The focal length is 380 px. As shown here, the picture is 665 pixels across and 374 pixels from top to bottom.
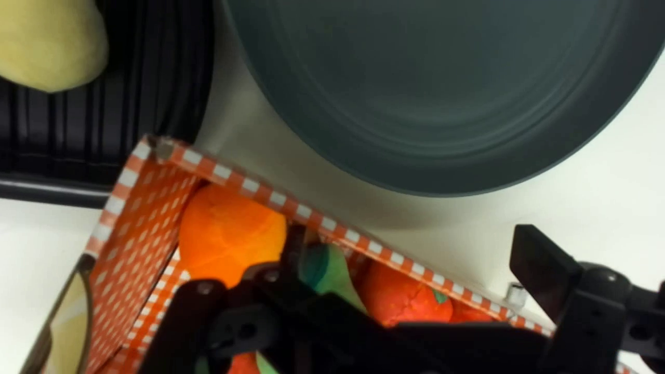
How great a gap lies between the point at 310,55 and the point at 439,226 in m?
0.14

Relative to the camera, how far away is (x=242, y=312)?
0.364ft

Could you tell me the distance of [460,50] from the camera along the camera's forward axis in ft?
0.74

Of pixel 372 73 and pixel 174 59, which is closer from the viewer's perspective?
pixel 174 59

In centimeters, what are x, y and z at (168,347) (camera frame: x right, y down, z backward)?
(-3.8, 3.6, -8.6)

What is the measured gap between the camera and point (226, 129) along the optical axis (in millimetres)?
217

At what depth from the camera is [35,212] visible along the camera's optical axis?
0.21 metres

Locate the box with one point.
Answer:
(140, 234)

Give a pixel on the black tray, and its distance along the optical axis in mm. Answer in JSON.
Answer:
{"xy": [156, 78], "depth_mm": 201}

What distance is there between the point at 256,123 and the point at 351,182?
68mm

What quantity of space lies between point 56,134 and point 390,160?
179 millimetres

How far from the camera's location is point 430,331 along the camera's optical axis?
0.09 m

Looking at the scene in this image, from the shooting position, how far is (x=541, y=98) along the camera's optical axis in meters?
0.24

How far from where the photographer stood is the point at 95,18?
0.18 m

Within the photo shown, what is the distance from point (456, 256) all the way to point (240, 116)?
0.572 ft

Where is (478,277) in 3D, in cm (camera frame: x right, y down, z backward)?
(10.5, 6.5, -27.8)

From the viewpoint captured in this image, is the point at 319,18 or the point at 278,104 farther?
the point at 319,18

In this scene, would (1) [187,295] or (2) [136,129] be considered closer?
(1) [187,295]

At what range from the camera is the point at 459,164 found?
22.7cm
